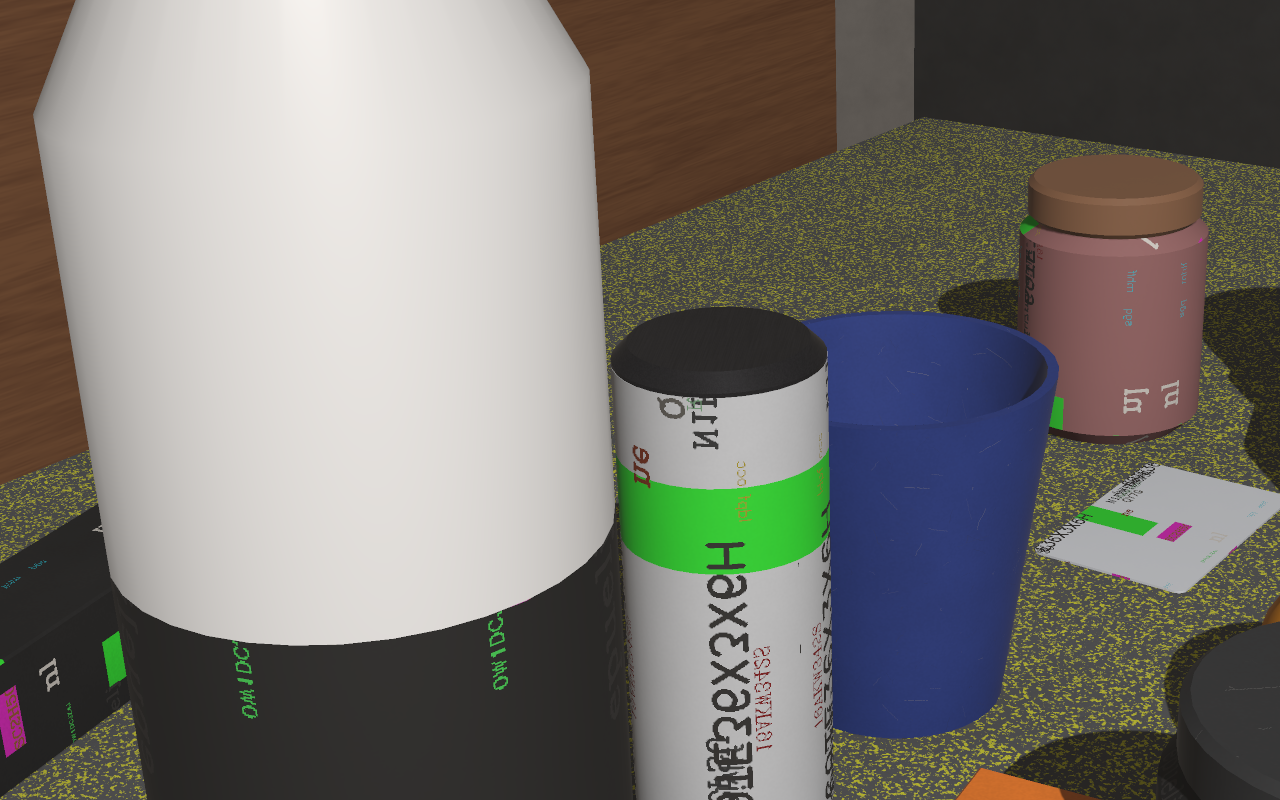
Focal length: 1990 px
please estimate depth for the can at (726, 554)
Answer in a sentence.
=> The distance from the camera to the can at (726, 554) is 47.8 cm.
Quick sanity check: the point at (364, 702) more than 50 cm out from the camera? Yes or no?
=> No.
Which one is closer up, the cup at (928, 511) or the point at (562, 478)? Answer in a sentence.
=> When the cup at (928, 511) and the point at (562, 478) are compared by distance to the camera, the closer is the point at (562, 478).
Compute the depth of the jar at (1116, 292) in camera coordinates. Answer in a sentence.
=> The jar at (1116, 292) lies at roughly 71.4 cm from the camera.
